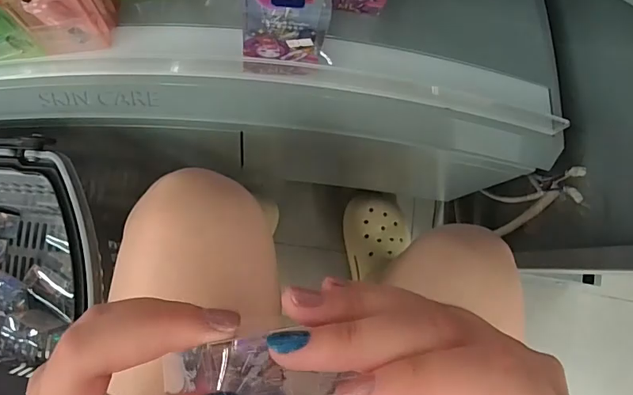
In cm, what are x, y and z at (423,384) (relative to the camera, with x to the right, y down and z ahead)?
(2.9, 4.7, 11.8)

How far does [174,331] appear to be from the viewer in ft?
0.44

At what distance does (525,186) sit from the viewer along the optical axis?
2.132 feet

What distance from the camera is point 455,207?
0.89m

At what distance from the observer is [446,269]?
0.34 metres

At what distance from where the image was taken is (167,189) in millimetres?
344

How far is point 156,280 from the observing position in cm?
31.0

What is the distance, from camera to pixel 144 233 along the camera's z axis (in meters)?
0.33

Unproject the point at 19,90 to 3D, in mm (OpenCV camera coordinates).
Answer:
(-302, -130, 440)

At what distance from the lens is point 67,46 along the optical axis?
0.43 metres

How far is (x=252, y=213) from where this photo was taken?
364mm
